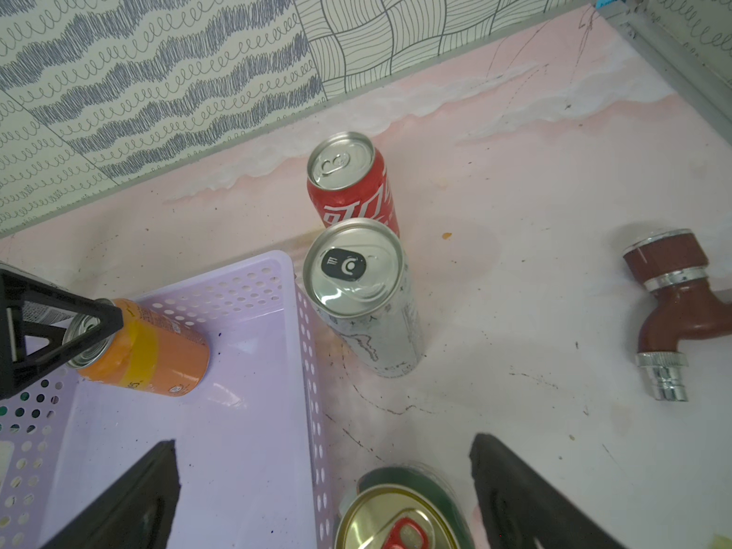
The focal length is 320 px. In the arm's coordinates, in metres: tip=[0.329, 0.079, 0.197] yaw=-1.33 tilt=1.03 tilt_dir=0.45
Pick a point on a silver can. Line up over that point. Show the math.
Silver can: pixel (357, 272)
Spot straight below the gripper: (373, 464)
Error right in the picture ≈ 0.006 m (measured in the arm's xy plane; from this camera angle, the point appears left of the landing spot)
Error up in the picture ≈ 0.078 m
Picture right, in the arm's axes = (cos(yaw), sin(yaw)) = (cos(-1.33), sin(-1.33)) = (0.238, -0.971)
Picture up, in the arm's axes = (-sin(yaw), cos(yaw)) = (0.971, 0.238)
Move = error right * picture right + error up * picture up = 0.006 * (0.238, -0.971) + 0.078 * (0.971, 0.238) = (0.077, 0.013) m
New position = tip + move = (0.329, 0.079) + (0.077, 0.013) = (0.406, 0.092) m
Length of the move = sqrt(0.077^2 + 0.013^2) = 0.078 m
Lined up before moving (within 0.02 m)? 0.078 >= 0.02, so no
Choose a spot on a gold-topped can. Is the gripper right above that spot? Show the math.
Gold-topped can: pixel (405, 521)
Spot straight below the gripper: (373, 464)
Error right in the picture ≈ 0.014 m
Error up in the picture ≈ -0.021 m
Picture right, in the arm's axes = (cos(yaw), sin(yaw)) = (cos(-1.33), sin(-1.33)) = (0.238, -0.971)
Picture up, in the arm's axes = (-sin(yaw), cos(yaw)) = (0.971, 0.238)
Move = error right * picture right + error up * picture up = 0.014 * (0.238, -0.971) + (-0.021) * (0.971, 0.238) = (-0.017, -0.019) m
New position = tip + move = (0.329, 0.079) + (-0.017, -0.019) = (0.312, 0.060) m
Length of the move = sqrt((-0.017)^2 + (-0.019)^2) = 0.025 m
Lined up (within 0.02 m)? 0.025 >= 0.02, so no
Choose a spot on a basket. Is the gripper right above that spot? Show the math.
Basket: pixel (217, 272)
Spot straight below the gripper: (373, 464)
Error right in the picture ≈ -0.131 m
Error up in the picture ≈ 0.138 m
Picture right, in the arm's axes = (cos(yaw), sin(yaw)) = (cos(-1.33), sin(-1.33)) = (0.238, -0.971)
Picture up, in the arm's axes = (-sin(yaw), cos(yaw)) = (0.971, 0.238)
Move = error right * picture right + error up * picture up = -0.131 * (0.238, -0.971) + 0.138 * (0.971, 0.238) = (0.103, 0.160) m
New position = tip + move = (0.329, 0.079) + (0.103, 0.160) = (0.432, 0.239) m
Length of the move = sqrt(0.103^2 + 0.160^2) = 0.190 m
Lined up (within 0.02 m)? 0.190 >= 0.02, so no
